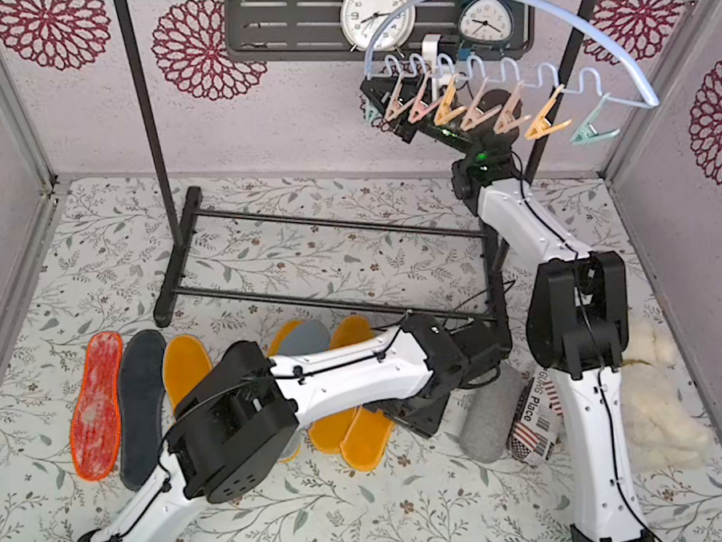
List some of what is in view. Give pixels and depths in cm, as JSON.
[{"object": "red translucent gel insole", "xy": [97, 418], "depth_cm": 90.2}, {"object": "grey felt roll", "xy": [487, 411], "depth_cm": 88.3}]
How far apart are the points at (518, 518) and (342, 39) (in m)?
0.745
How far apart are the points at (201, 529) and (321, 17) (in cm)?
77.2
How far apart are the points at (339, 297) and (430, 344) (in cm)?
39.8
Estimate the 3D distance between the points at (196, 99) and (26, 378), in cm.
57.2
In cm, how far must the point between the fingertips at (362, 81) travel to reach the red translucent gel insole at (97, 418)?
64.1
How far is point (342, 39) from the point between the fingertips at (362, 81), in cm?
11.1
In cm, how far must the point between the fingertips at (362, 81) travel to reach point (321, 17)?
14.5
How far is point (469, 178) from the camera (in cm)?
82.9
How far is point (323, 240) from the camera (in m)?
1.137
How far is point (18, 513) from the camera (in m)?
0.828
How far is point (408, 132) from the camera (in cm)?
84.7
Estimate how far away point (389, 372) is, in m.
0.599
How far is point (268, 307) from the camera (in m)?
1.038
